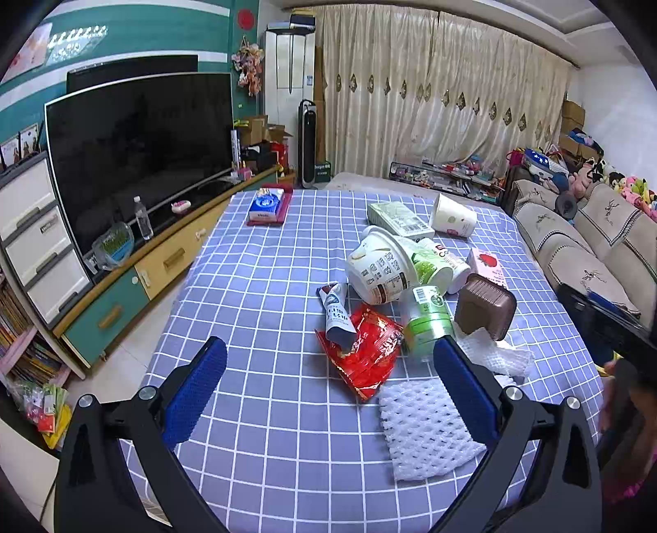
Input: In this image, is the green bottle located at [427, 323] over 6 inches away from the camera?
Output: Yes
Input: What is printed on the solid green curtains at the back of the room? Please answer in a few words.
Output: The curtains are cream, with dark diamond-like motifs.
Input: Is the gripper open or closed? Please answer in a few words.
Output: The gripper is open.
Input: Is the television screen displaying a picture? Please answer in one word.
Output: No
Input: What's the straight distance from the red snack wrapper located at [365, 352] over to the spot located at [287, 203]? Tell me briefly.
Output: Estimated: 13.7 inches.
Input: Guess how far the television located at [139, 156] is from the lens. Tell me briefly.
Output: I'd say 40.8 inches.
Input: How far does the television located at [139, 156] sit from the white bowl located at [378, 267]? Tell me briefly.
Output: I'd say 59.4 inches.
